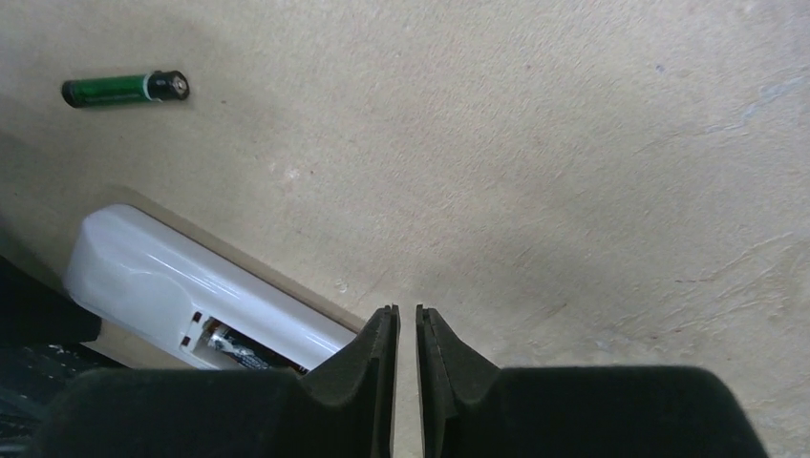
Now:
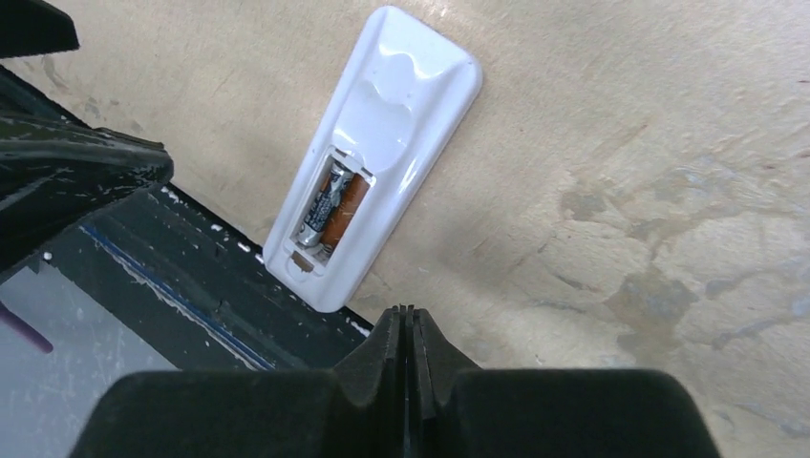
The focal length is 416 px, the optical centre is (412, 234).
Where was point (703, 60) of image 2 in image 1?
[611, 259]
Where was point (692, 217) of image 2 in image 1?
hidden
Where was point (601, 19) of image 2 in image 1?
[531, 220]
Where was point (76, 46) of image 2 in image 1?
moved
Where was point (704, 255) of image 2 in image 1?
hidden
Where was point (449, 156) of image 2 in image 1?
hidden
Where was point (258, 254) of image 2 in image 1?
hidden
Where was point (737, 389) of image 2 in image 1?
out of view
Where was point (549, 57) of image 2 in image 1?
[486, 246]
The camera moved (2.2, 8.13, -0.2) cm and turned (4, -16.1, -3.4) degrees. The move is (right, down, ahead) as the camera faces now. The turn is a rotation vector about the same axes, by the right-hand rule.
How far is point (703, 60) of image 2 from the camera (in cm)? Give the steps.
Match in image 1: (611, 259)
Lens distortion: small
Corrected for the turn = (611, 259) rotated by (-4, 16.1, 3.4) degrees = (782, 315)
Shift in y = 315 - 60 = 255 px
Pixels from centre = 315 - 234 = 81 px
Depth = (focal length * move down - pixels from centre * move ahead) / shift = (416 * 8.13 - 81 * (-0.2)) / 255 = (3382.08 - (-16.2)) / 255 = 3398.28 / 255 = 13.3 cm
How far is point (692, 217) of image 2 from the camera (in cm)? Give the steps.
Match in image 1: hidden, so can't triangulate
Depth by eye: about 14.5 cm
